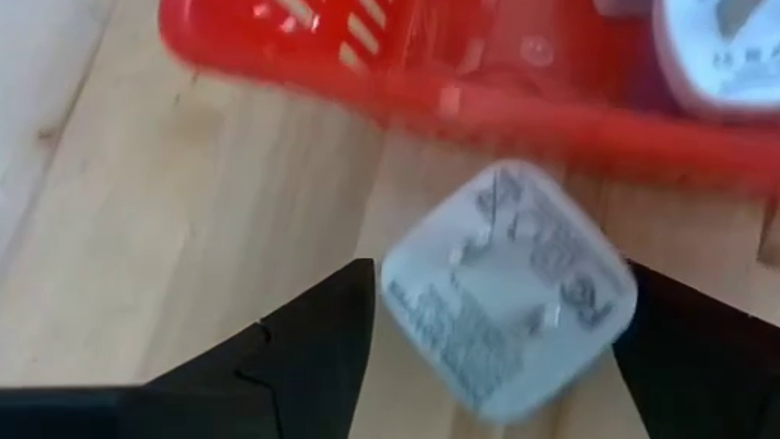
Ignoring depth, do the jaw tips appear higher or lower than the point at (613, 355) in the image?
higher
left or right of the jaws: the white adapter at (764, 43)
right
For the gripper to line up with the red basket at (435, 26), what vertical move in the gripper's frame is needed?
up by 5 cm
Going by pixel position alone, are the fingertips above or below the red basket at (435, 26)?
below
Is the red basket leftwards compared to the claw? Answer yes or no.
yes
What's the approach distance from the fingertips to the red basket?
3 cm
